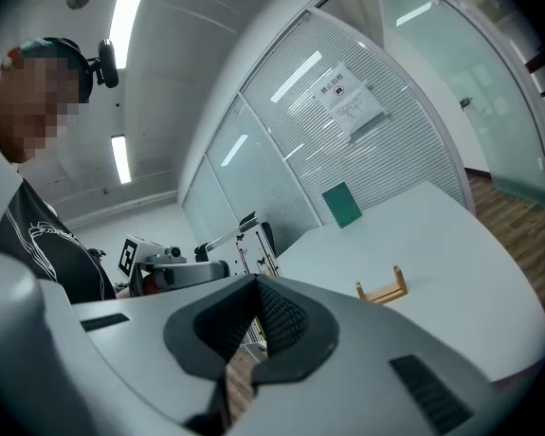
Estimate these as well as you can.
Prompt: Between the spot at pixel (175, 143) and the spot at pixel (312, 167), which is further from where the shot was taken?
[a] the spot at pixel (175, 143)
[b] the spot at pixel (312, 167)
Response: a

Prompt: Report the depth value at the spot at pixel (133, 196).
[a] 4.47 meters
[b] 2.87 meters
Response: b

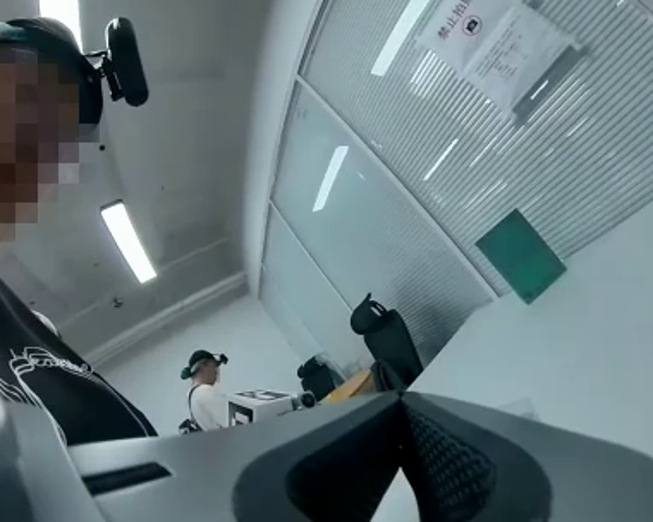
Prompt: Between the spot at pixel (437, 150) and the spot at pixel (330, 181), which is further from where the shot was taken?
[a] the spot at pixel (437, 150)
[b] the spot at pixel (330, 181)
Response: b

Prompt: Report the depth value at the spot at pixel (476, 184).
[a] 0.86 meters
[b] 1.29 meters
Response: a

